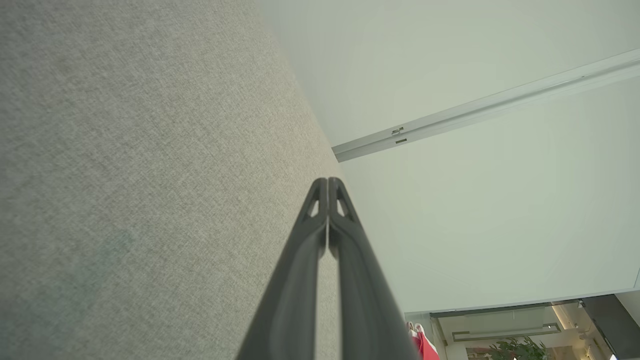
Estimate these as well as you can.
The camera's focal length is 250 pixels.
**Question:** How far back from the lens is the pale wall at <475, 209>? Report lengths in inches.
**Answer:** 32.6 in

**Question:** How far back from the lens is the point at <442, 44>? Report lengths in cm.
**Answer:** 57.6 cm

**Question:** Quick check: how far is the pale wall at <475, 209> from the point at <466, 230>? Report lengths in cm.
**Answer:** 9.3 cm

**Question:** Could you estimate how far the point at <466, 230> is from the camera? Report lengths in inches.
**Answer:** 34.4 in

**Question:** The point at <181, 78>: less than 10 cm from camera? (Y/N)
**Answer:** N

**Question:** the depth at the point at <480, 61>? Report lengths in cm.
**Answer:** 57.7 cm

